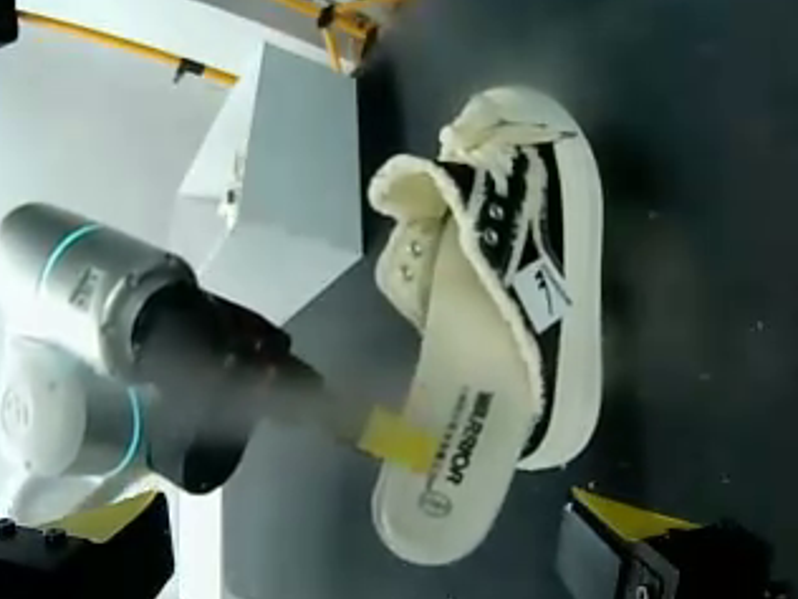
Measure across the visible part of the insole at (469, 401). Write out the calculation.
Physical size ≈ 6.5 cm
Edge pixels: (412, 387), (532, 418)
Size in pixels = √((532 − 412)² + (418 − 387)²) = 124 px
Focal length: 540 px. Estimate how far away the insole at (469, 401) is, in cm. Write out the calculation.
Depth = focal length × physical size / size in pixels = 540 × 6.5 / 124 = 28.3 cm
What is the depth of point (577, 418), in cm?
26.4
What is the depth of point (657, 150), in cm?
27.8
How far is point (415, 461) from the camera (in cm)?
26.6
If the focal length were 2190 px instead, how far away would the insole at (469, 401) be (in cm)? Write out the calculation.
Depth = focal length × physical size / size in pixels = 2190 × 6.5 / 124 = 114.8 cm
